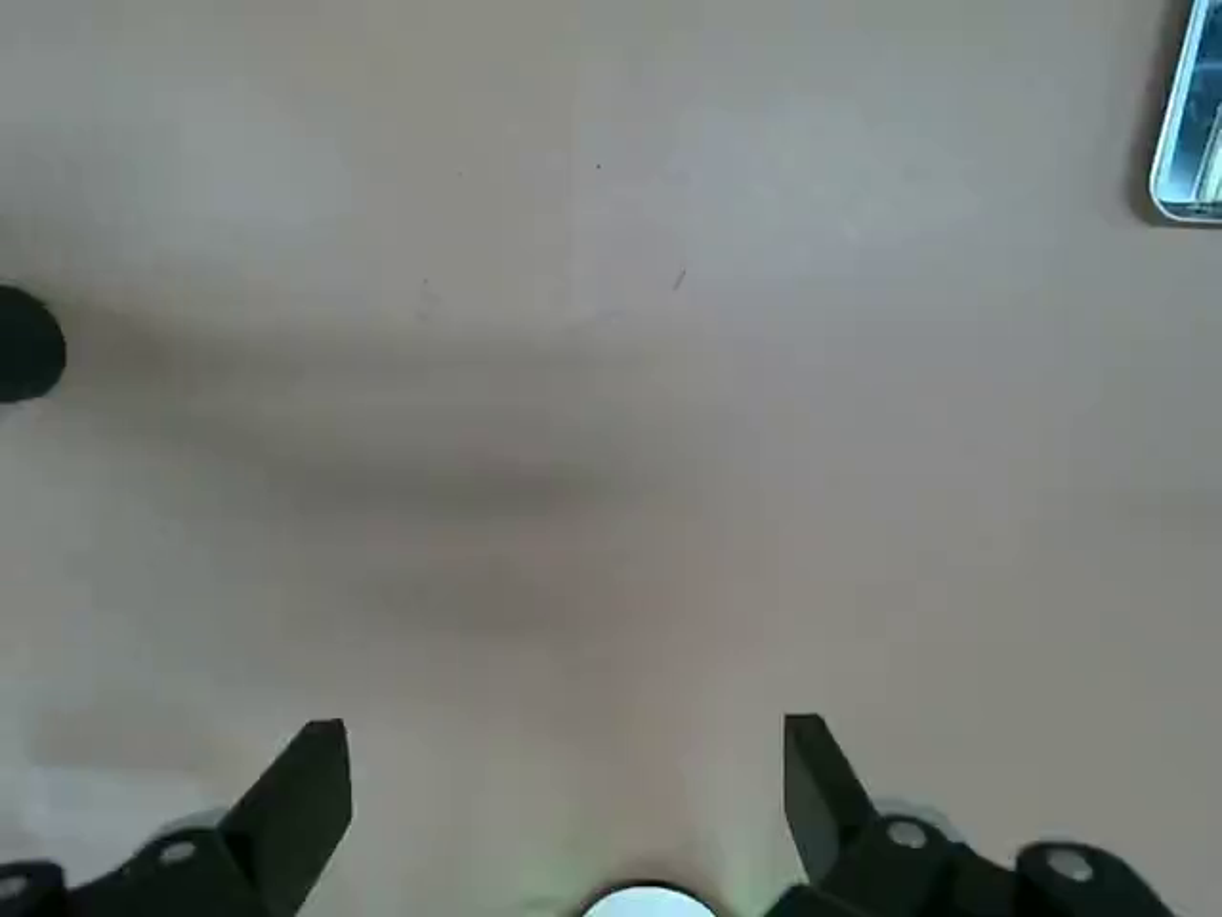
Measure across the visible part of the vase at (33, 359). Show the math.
Physical size ~ 8.0 cm
Opposite edges: (33, 297), (33, 398)
Apparent size = 398 - 297 = 101 px
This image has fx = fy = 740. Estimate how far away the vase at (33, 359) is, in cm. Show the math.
Depth = focal length * physical size / apparent size = 740 * 8.0 / 101 = 58.6 cm
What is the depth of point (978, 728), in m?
0.621
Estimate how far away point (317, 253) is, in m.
0.562
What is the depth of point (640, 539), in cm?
60.1
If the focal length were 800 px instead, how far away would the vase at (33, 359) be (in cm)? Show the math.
Depth = focal length * physical size / apparent size = 800 * 8.0 / 101 = 63.4 cm
